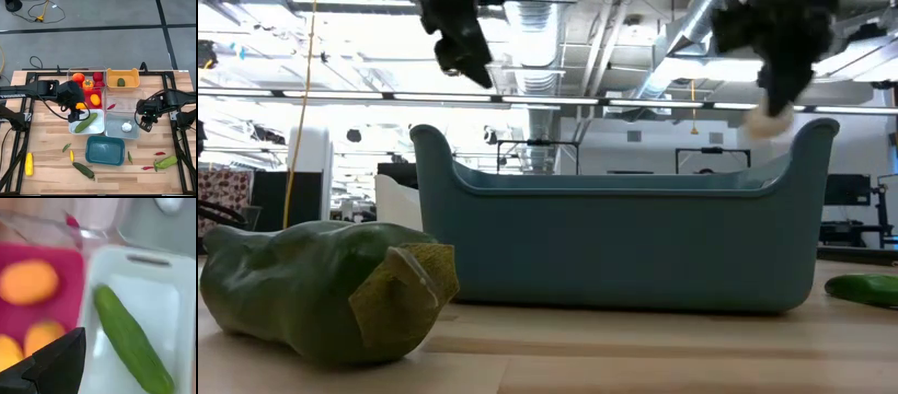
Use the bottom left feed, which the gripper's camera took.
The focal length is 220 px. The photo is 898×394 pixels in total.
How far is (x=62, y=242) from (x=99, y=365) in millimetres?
196

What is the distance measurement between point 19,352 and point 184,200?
347 millimetres

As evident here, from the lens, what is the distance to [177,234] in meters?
0.349

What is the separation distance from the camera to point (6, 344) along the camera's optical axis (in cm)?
27.9

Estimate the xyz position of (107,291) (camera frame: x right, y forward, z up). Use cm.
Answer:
(1.4, 29.4, 0.6)

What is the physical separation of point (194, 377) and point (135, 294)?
0.473 feet

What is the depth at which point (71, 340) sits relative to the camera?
90 mm

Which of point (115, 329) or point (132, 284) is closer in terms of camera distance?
point (115, 329)

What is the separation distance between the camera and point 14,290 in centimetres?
28.6

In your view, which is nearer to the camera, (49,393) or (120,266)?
(49,393)

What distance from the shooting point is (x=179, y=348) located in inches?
11.42

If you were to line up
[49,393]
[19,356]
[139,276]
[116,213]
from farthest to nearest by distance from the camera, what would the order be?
[116,213] > [139,276] > [19,356] > [49,393]

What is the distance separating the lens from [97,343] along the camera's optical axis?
1.011ft

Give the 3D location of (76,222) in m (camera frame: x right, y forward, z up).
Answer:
(-0.033, 0.355, 0.115)

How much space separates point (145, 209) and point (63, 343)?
331 millimetres

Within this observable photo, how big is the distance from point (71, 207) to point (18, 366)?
34.2 cm

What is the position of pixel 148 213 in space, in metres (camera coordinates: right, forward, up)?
(0.084, 0.360, 0.136)

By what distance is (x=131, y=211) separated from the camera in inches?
14.28

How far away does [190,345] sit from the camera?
0.836 feet

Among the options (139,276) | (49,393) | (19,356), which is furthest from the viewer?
(139,276)

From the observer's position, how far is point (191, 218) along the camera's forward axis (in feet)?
1.163

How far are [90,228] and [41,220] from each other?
0.263 feet

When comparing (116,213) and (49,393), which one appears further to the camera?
(116,213)
